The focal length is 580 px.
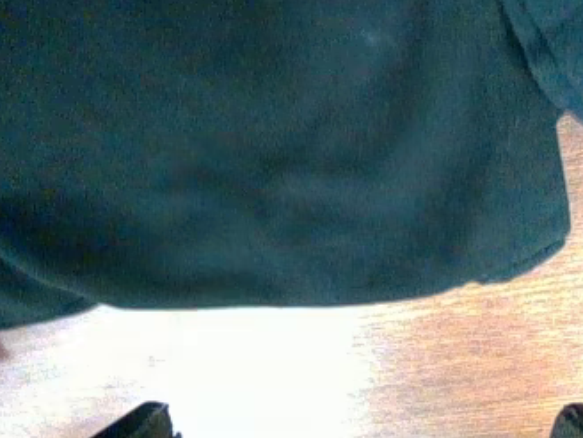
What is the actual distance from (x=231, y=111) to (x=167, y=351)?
0.14m

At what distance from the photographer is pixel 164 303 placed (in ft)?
0.85

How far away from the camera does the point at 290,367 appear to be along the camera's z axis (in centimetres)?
28.0

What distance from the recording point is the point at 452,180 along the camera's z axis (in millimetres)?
200

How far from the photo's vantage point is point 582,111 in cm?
16.0

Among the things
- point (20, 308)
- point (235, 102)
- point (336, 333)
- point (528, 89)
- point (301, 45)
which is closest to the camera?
point (528, 89)

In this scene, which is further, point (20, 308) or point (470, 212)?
point (20, 308)

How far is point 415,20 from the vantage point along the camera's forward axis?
19.1cm

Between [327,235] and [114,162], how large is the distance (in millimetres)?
108

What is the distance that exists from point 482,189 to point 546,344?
7.3 centimetres

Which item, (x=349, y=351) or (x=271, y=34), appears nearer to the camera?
(x=271, y=34)

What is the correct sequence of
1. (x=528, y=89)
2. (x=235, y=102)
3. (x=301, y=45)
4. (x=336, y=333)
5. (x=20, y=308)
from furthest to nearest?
1. (x=20, y=308)
2. (x=336, y=333)
3. (x=235, y=102)
4. (x=301, y=45)
5. (x=528, y=89)

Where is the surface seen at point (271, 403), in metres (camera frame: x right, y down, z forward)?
(-0.009, 0.093, 0.295)

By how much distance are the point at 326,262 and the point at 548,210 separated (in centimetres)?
8.6

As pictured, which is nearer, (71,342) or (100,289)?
(100,289)

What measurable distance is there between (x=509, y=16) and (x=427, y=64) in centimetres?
3.2

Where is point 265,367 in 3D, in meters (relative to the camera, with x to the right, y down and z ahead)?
(-0.012, 0.073, 0.287)

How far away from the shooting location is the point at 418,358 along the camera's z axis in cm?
24.6

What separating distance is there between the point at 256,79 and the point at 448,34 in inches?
3.01

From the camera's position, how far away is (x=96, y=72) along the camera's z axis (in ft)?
0.85

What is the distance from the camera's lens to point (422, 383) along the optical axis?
0.25m

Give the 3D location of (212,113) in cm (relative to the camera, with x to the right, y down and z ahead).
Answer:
(-3.1, -4.3, 24.0)

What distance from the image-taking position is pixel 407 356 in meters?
0.25
